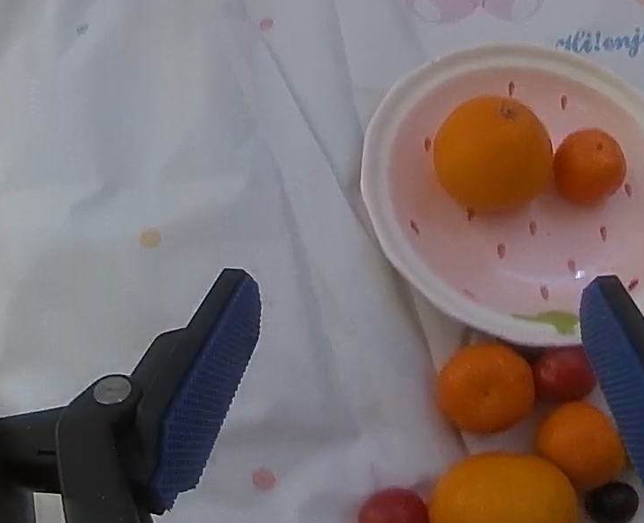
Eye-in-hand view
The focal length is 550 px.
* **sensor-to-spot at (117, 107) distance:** 30 centimetres
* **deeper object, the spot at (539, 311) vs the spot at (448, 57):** the spot at (448, 57)
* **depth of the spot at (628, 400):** 8 centimetres
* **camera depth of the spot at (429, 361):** 26 centimetres
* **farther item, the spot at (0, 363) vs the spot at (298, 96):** the spot at (298, 96)
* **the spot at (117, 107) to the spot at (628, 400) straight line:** 30 centimetres
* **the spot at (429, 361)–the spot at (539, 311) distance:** 6 centimetres
